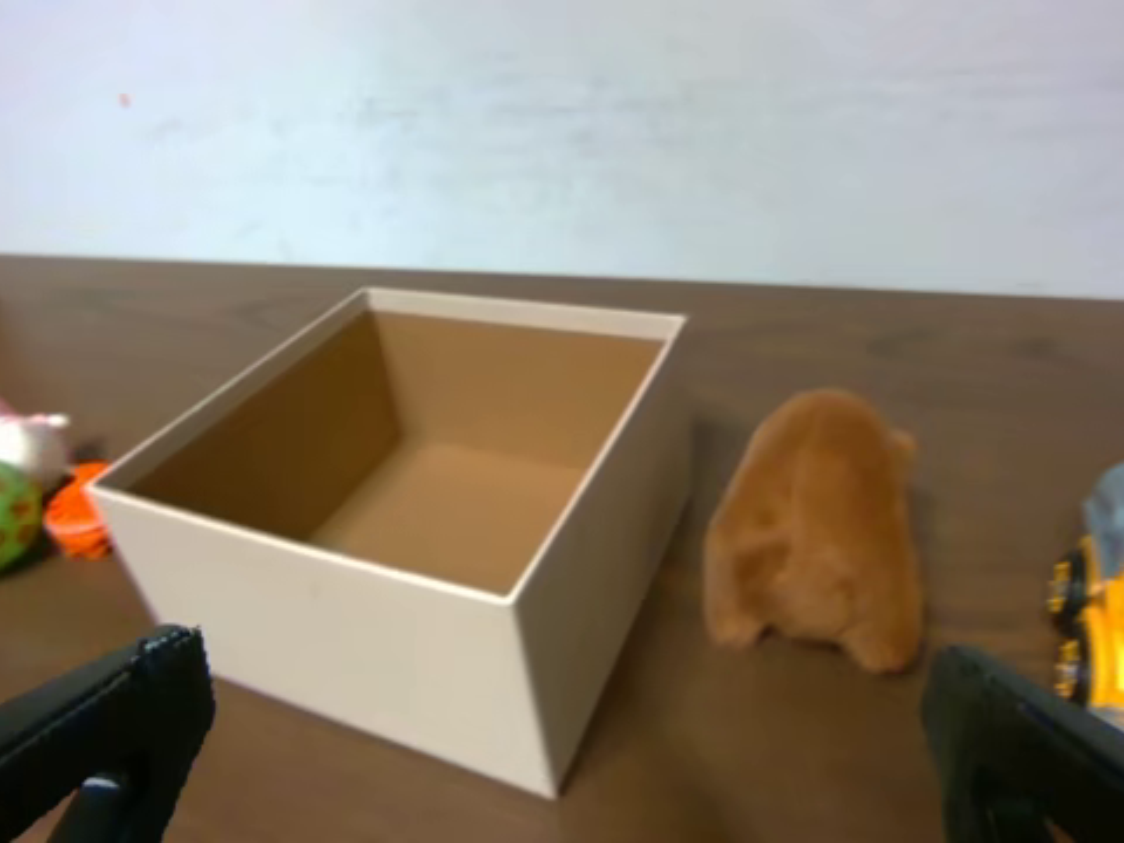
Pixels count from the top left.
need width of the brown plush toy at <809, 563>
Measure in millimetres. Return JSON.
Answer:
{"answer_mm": 73}
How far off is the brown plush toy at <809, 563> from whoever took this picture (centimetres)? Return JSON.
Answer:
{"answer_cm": 28.2}
